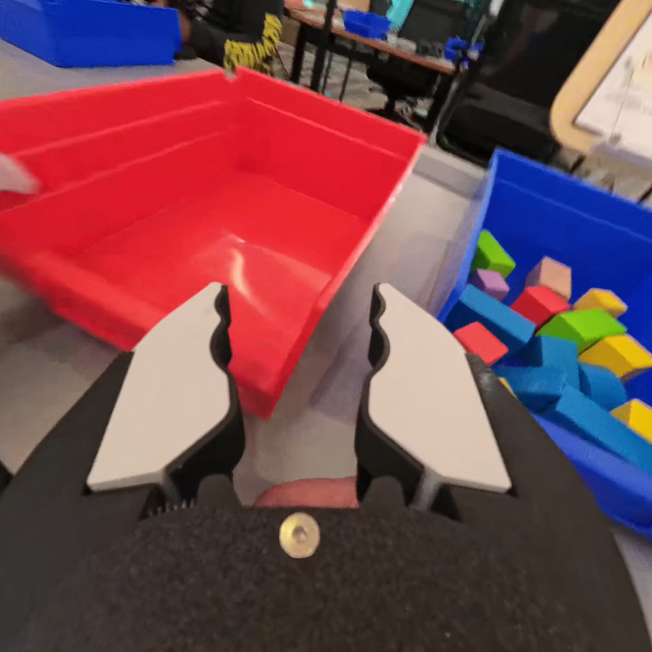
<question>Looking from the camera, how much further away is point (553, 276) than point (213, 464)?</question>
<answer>About 27.0 cm</answer>
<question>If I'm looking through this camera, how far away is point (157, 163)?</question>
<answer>About 26.6 cm</answer>
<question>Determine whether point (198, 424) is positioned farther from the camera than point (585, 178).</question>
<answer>No</answer>
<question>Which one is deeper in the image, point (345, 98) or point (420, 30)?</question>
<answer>Point (345, 98)</answer>
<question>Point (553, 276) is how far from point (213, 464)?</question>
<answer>About 37.6 cm</answer>
